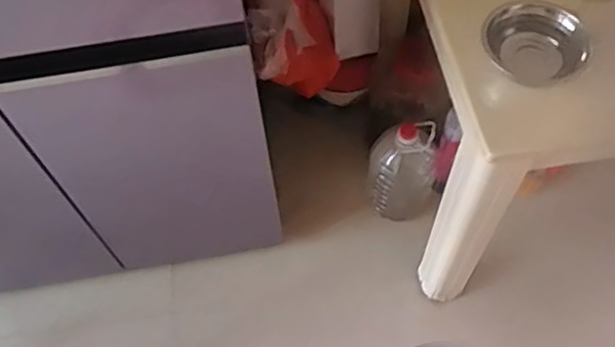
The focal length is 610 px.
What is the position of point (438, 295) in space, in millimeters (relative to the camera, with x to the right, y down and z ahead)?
(329, 307, 1533)

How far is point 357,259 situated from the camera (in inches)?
64.80

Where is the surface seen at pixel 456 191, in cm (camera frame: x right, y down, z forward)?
(28.2, 3.4, 115.1)

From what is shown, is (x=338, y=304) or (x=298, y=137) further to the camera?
(x=298, y=137)

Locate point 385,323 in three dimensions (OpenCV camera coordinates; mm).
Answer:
(202, 390, 1581)

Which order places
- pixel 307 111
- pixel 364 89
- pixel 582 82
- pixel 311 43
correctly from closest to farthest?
1. pixel 582 82
2. pixel 311 43
3. pixel 364 89
4. pixel 307 111

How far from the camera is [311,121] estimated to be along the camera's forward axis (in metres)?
1.909

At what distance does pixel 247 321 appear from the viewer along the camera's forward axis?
1.644 metres

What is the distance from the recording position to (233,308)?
165.9 centimetres

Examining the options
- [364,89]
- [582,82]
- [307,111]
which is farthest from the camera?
[307,111]

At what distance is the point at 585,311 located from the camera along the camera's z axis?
6.107 feet

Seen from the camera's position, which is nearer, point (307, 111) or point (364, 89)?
point (364, 89)

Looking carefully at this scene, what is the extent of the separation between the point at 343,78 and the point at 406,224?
0.429 metres

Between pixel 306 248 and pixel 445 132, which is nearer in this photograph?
pixel 445 132

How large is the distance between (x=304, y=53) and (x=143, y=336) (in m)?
0.867

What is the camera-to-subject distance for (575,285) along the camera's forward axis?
185.0 centimetres

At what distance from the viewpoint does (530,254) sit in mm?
1883

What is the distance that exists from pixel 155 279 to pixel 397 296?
0.678m

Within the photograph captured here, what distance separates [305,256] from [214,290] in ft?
0.871

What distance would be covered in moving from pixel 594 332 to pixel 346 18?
1.220 metres

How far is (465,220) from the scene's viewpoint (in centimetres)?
116.1

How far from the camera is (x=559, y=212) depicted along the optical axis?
182.0 cm

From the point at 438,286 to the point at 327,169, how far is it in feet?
2.026
